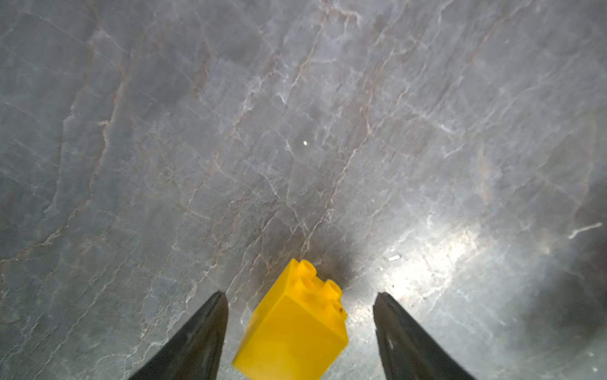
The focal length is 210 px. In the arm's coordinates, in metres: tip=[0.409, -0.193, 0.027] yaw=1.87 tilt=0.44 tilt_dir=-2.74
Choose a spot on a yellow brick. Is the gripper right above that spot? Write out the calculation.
Yellow brick: pixel (296, 332)
Going straight down, the gripper lands at: (301, 311)
Error right in the picture: about -0.001 m
Error up in the picture: about -0.001 m
Picture right, in the arm's axes = (cos(yaw), sin(yaw)) = (cos(1.87), sin(1.87)) = (-0.295, 0.956)
Picture up, in the arm's axes = (-sin(yaw), cos(yaw)) = (-0.956, -0.295)
Move = error right * picture right + error up * picture up = -0.001 * (-0.295, 0.956) + (-0.001) * (-0.956, -0.295) = (0.001, -0.001) m
Goal = tip + move = (0.409, -0.193) + (0.001, -0.001) = (0.410, -0.194) m
Length of the move = sqrt(0.001^2 + (-0.001)^2) = 0.001 m
Lined up (within 0.02 m)? 0.001 < 0.02, so yes
